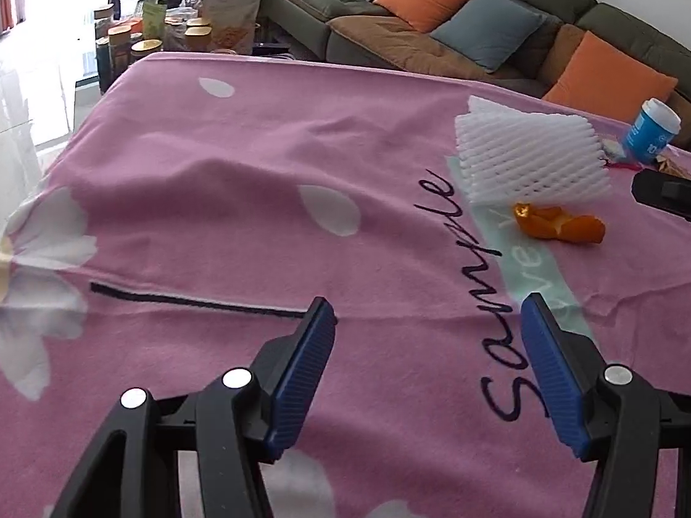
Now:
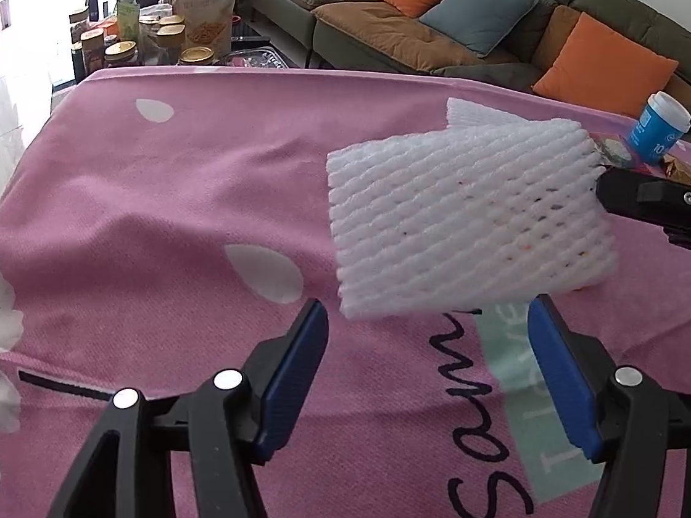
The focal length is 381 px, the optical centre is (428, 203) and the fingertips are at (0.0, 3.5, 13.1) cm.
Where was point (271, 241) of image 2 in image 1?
[337, 186]
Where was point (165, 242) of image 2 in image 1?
[245, 180]
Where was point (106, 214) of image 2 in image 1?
[190, 157]
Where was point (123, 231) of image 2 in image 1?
[208, 170]
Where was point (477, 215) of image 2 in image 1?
[501, 181]
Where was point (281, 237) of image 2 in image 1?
[344, 184]
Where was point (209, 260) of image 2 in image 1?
[283, 198]
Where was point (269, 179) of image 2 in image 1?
[328, 144]
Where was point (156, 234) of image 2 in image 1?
[238, 174]
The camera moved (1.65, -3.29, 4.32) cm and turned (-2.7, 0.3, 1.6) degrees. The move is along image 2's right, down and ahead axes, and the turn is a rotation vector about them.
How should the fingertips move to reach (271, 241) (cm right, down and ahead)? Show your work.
Same point in image 1: (337, 186)
Lens distortion: small
With the camera's turn undone = (337, 186) rotated by (2.7, -0.3, -1.6) degrees = (334, 171)
Disparity in y = 171 - 241 = -70 px
Pixels from centre = 171 - 203 = -32 px
Depth = (focal length · move down - pixels from centre · move ahead) / disparity = (381 · (-3.29) - (-32) · 4.32) / (-70) = (-1253.49 - (-138.24)) / (-70) = -1115.25 / (-70) = 15.9 cm
Right of the camera ≈ -7.0 cm
Down from the camera ≈ 1.7 cm
Offset = (right, down, depth) - fingertips = (-7.0, 1.7, 15.9) - (0.0, 3.5, 13.1) = (-7.0, -1.8, 2.8) cm
Between the fingers? no
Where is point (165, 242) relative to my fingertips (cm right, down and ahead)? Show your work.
Same point in image 1: (245, 180)
Lens distortion: too large to triangulate
Depth by eye ≈ 12.9 cm
Right of the camera ≈ -10.9 cm
Down from the camera ≈ 1.6 cm
Offset = (right, down, depth) - fingertips = (-10.9, 1.6, 12.9) - (0.0, 3.5, 13.1) = (-10.9, -1.9, -0.2) cm
Between the fingers? no
